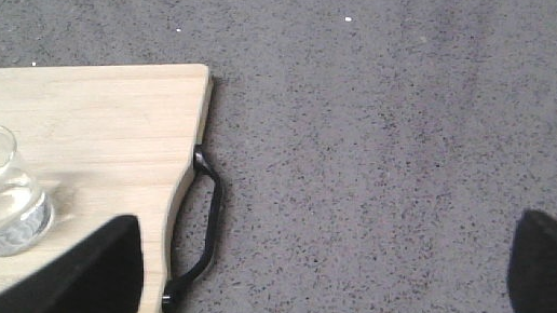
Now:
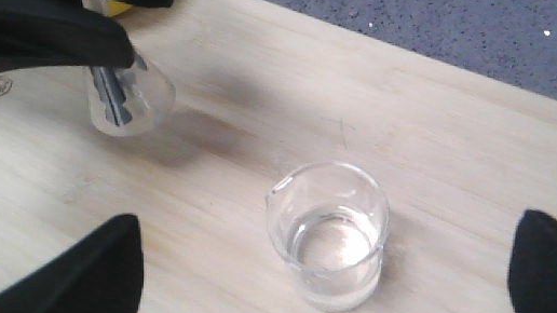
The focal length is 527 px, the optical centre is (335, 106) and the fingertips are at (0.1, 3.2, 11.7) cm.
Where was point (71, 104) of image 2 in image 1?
out of view
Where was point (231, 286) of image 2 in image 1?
out of view
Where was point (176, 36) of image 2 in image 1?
out of view
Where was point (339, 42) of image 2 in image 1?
out of view
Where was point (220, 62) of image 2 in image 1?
out of view
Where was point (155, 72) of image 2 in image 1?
out of view
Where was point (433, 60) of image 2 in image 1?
[81, 67]
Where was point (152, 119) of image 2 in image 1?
out of view
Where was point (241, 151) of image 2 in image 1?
out of view
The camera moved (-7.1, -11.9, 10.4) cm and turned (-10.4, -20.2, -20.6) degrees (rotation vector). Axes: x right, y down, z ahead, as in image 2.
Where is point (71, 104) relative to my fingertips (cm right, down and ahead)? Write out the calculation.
Same point in image 1: out of view, so can't triangulate
Depth ≈ 31.7 cm
Right of the camera ≈ -15.7 cm
Down from the camera ≈ -0.1 cm
Offset = (right, down, depth) − fingertips = (-15.7, -0.1, 31.7) − (0.1, 3.2, 11.7) = (-15.8, -3.3, 20.0) cm
Between the fingers? no
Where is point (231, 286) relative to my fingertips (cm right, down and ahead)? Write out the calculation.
Same point in image 1: out of view, so can't triangulate
Depth ≈ 25.3 cm
Right of the camera = (x − centre x) × depth ÷ focal length = (231 − 335) × 25.3 ÷ 527 = -5.0 cm
Down from the camera = (y − centre y) × depth ÷ focal length = (286 − 106) × 25.3 ÷ 527 = 8.6 cm
Offset = (right, down, depth) − fingertips = (-5.0, 8.6, 25.3) − (0.1, 3.2, 11.7) = (-5.1, 5.4, 13.6) cm
Between the fingers? no
